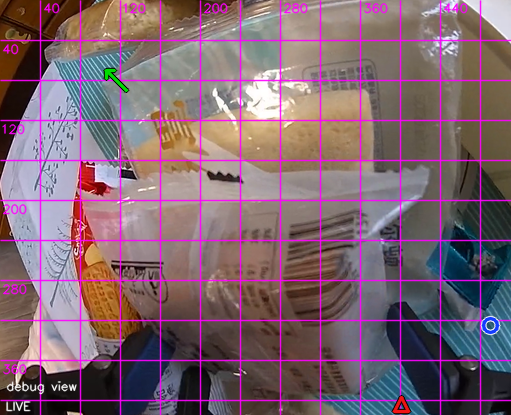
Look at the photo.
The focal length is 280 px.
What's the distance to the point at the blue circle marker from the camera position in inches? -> About 5 inches.
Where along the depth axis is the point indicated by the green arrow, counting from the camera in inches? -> It's roughly 8 inches from the lens.
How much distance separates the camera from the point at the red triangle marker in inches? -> 5 inches, roughly.
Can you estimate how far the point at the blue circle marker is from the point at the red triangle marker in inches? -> 3 inches
